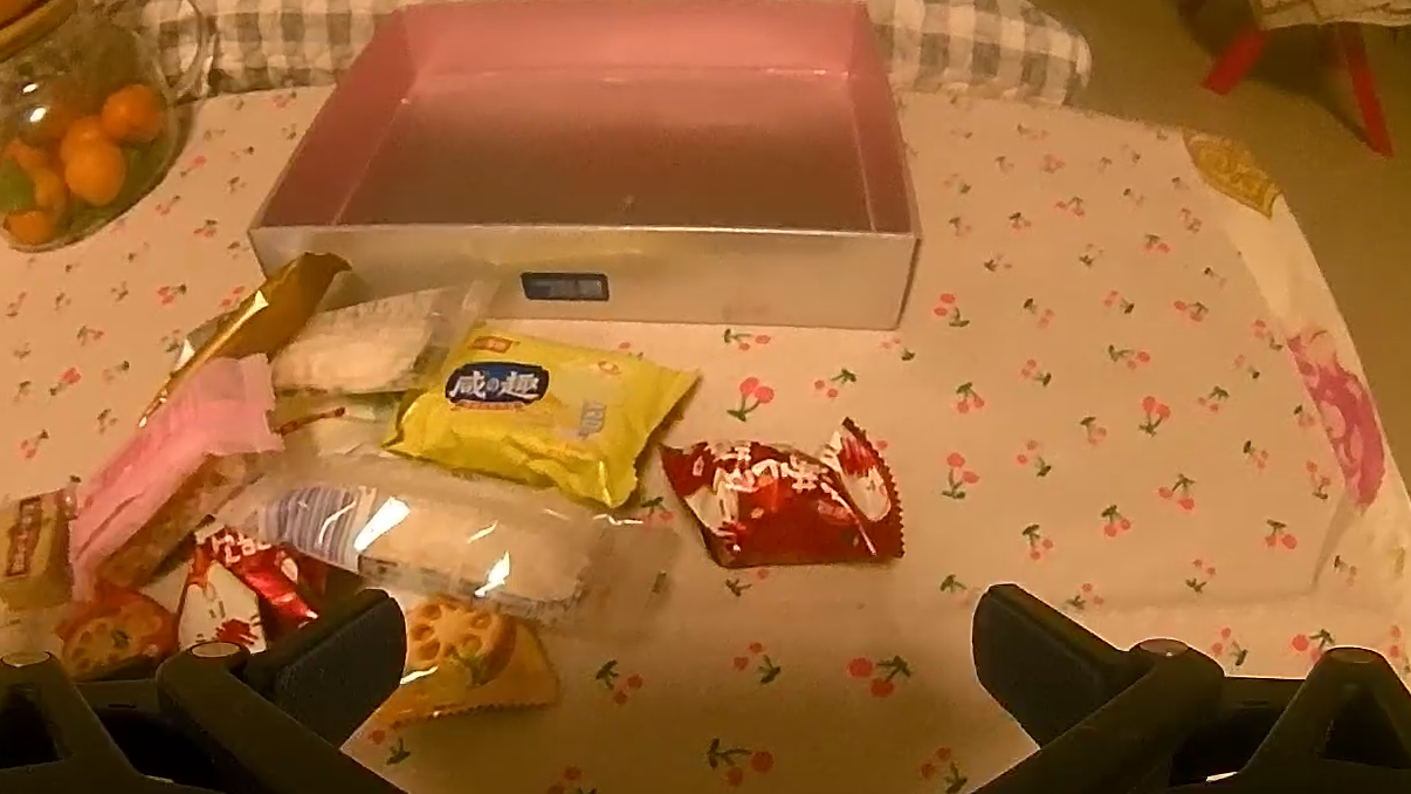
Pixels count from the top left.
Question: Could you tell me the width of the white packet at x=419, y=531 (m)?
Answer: around 0.035 meters

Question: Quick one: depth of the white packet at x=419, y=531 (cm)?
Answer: around 22.8 centimeters

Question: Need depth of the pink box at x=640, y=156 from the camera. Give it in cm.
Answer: around 39.5 centimeters

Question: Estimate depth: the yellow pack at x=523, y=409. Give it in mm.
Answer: around 269 millimeters

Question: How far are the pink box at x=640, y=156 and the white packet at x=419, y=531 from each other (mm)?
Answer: around 228 millimeters

